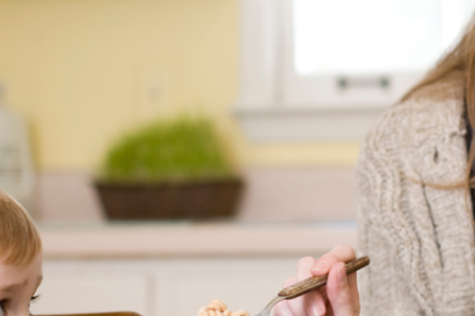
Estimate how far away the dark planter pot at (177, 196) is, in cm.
265.4
